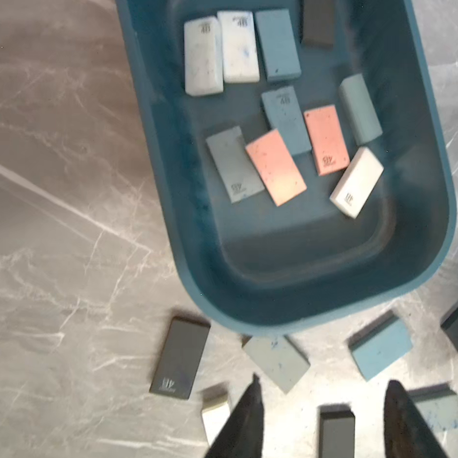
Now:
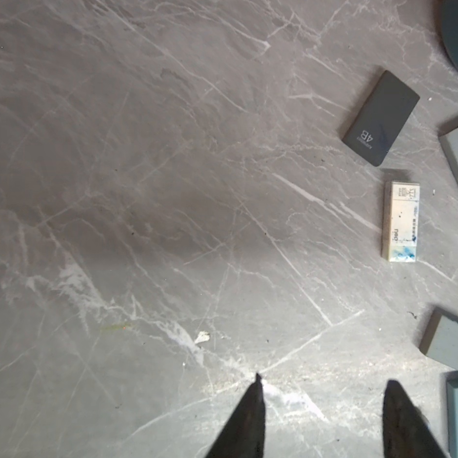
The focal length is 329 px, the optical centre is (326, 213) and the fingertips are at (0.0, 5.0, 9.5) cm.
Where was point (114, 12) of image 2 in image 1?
out of view
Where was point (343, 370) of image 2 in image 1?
out of view
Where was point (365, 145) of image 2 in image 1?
[168, 390]
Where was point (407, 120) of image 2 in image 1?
[203, 352]
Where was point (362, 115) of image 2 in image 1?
[158, 366]
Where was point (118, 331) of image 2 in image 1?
out of view
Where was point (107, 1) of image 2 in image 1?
out of view
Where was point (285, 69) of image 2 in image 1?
[84, 348]
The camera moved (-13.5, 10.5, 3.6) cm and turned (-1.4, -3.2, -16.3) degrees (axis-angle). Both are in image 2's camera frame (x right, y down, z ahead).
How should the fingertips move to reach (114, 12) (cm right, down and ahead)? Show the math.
In image 1: out of view, so can't triangulate
Depth ≈ 16.6 cm
Right of the camera ≈ -10.7 cm
Down from the camera ≈ -9.5 cm
Offset = (right, down, depth) − fingertips = (-10.7, -9.5, 16.6) − (0.0, 5.0, 9.5) = (-10.7, -14.5, 7.1) cm
Between the fingers? no
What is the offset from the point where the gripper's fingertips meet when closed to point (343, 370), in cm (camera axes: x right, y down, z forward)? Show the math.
In image 1: out of view, so can't triangulate
Depth ≈ 19.1 cm
Right of the camera ≈ 1.0 cm
Down from the camera ≈ 8.6 cm
Offset = (right, down, depth) − fingertips = (1.0, 8.6, 19.1) − (0.0, 5.0, 9.5) = (1.0, 3.6, 9.6) cm
Between the fingers? no
